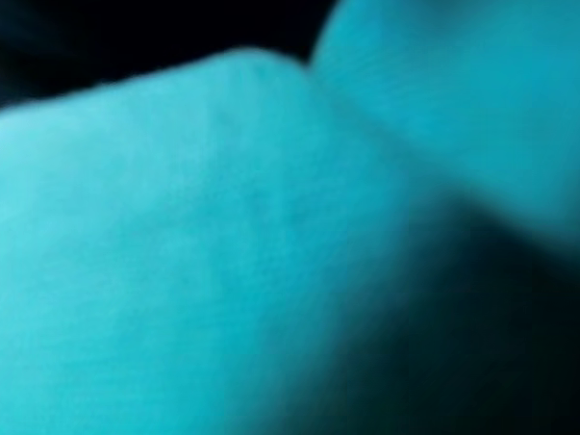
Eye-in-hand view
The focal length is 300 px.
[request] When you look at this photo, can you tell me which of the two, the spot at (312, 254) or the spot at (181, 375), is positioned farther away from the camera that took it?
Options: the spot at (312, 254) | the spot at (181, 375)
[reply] the spot at (181, 375)
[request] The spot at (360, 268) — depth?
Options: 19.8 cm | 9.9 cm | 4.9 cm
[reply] 4.9 cm
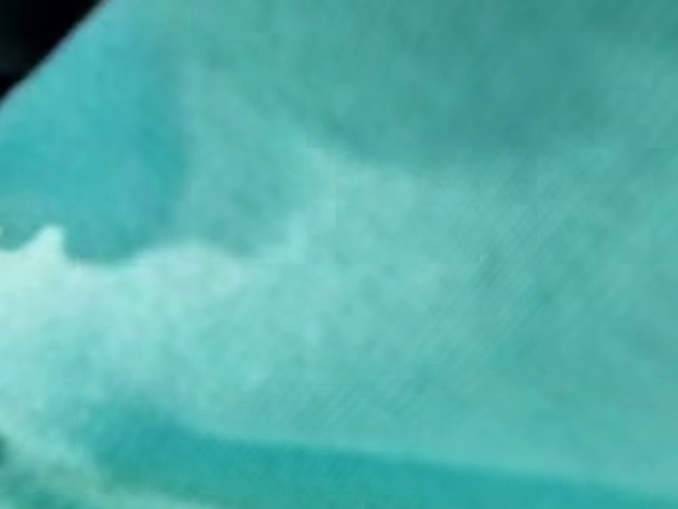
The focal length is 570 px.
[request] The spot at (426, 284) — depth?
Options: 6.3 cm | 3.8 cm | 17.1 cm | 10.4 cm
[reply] 6.3 cm
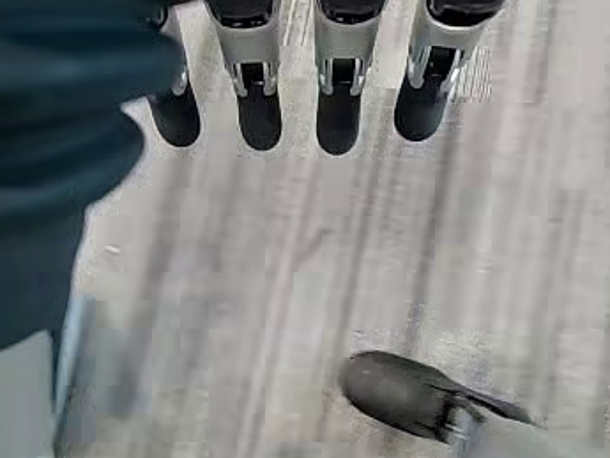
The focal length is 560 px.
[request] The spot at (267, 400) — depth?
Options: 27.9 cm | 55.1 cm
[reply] 55.1 cm
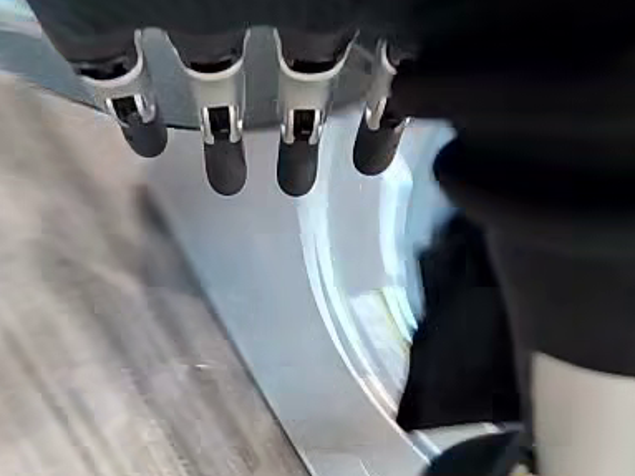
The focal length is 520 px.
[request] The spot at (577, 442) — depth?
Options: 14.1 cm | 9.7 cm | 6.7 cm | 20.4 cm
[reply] 9.7 cm
